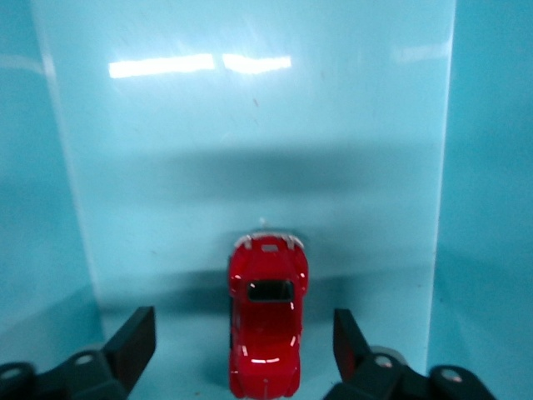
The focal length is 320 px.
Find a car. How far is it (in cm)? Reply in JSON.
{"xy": [267, 270], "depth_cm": 16.7}
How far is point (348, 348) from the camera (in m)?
0.120
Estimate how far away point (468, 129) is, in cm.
17.0
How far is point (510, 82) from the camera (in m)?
0.144
